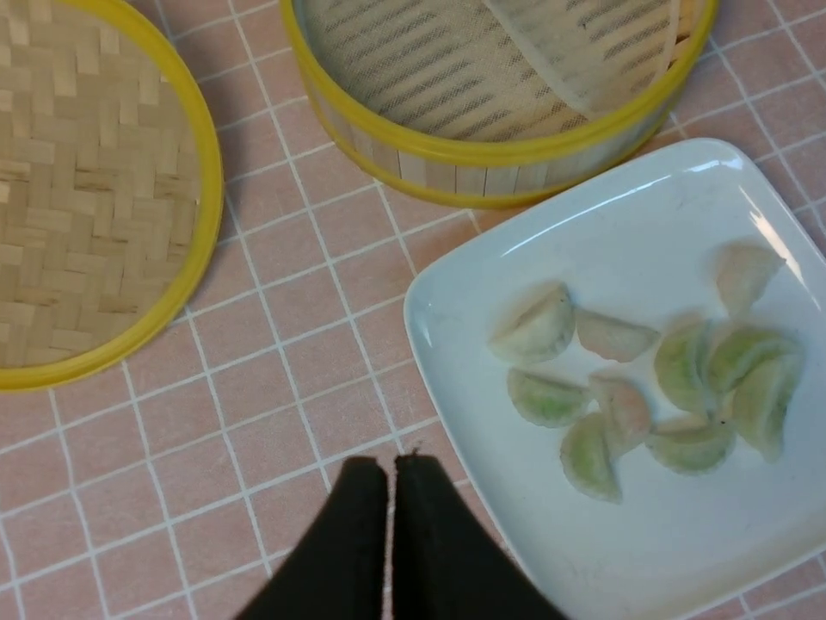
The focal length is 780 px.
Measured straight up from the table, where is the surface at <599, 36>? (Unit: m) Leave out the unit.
0.027
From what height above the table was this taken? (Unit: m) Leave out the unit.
0.461
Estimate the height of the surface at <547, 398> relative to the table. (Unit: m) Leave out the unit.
0.018
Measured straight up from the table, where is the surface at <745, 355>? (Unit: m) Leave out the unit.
0.024
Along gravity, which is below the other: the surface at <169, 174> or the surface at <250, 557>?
surface at <250, 557>
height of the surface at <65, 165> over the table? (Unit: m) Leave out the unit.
0.025
